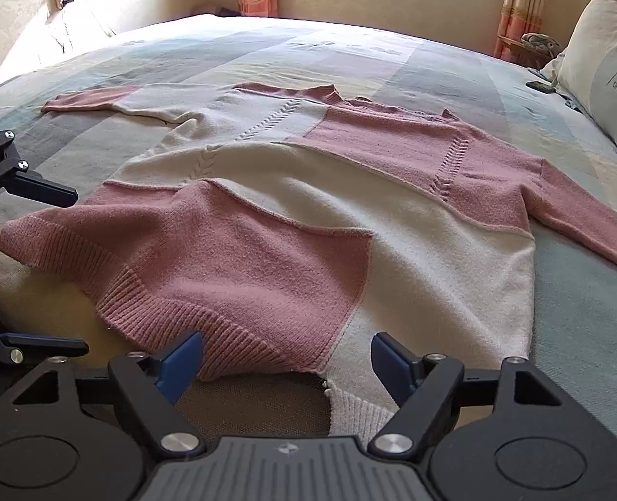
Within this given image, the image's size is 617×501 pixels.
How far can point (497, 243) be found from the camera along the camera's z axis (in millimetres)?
294

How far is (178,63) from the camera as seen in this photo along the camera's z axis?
2.356 ft

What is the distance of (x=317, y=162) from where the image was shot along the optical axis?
1.126 ft

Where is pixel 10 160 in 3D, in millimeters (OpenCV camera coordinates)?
(-184, -58, 164)

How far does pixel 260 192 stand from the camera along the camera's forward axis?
33.2 cm

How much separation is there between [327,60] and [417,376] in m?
0.80

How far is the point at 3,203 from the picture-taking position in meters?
0.32

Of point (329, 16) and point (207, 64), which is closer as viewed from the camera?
point (207, 64)

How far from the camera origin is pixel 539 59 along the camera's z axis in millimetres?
1398

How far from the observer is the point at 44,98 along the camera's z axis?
0.60m

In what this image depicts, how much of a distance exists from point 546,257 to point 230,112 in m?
0.44

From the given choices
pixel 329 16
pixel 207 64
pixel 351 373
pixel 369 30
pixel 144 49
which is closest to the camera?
pixel 351 373

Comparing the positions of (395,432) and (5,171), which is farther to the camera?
(5,171)

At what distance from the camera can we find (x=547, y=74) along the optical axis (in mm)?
1143

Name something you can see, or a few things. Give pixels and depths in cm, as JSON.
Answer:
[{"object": "striped bedcover", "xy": [592, 309], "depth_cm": 24.7}]

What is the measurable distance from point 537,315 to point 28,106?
0.95 metres

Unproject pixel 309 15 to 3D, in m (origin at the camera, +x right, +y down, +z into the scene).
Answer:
(0.035, -1.762, 2.311)

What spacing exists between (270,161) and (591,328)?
33.9 cm
